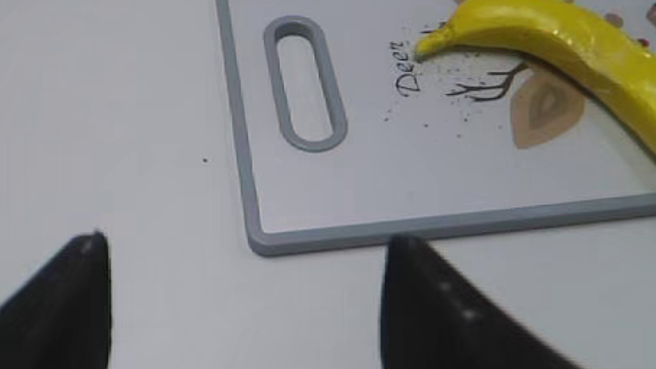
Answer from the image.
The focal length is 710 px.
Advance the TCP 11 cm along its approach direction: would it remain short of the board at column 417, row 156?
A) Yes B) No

A) Yes

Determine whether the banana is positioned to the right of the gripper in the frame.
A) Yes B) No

A) Yes

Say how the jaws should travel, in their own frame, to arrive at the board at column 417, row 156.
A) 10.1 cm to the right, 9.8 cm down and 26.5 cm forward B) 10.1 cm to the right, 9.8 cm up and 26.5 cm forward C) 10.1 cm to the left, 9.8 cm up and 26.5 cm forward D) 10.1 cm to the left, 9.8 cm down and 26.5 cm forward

A) 10.1 cm to the right, 9.8 cm down and 26.5 cm forward

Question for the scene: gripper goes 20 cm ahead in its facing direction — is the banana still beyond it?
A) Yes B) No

A) Yes

